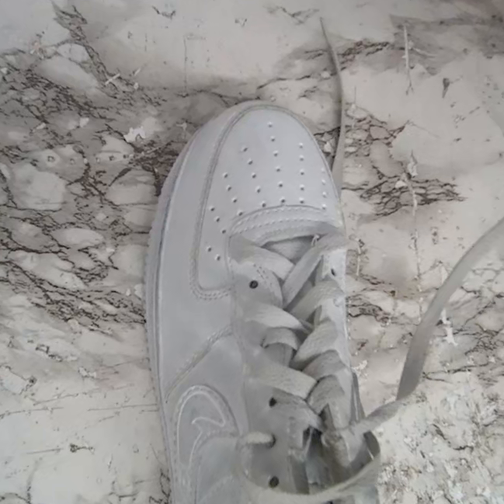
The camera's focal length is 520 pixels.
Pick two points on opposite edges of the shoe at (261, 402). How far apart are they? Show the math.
True size ≈ 8.5 cm
Opposite edges: (161, 412), (357, 393)
Apparent size = √((357 − 161)² + (412 − 393)²) = 197 px
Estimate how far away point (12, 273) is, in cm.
28.2
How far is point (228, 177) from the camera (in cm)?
25.3
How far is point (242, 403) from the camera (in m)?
0.214
